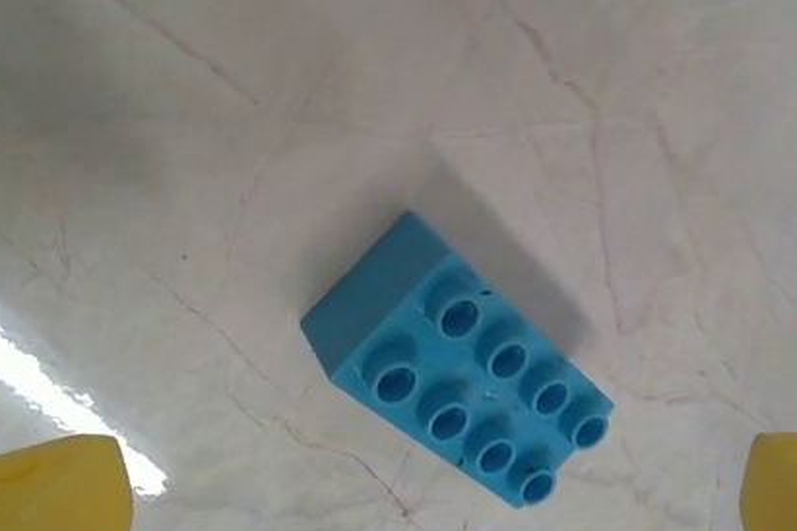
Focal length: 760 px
<question>What depth does the camera see the blue brick at? Report lengths in inches.</question>
<answer>Roughly 5.7 in.</answer>
<question>Across, is the blue brick bigger than 2.7 in? True or false?</question>
<answer>False</answer>
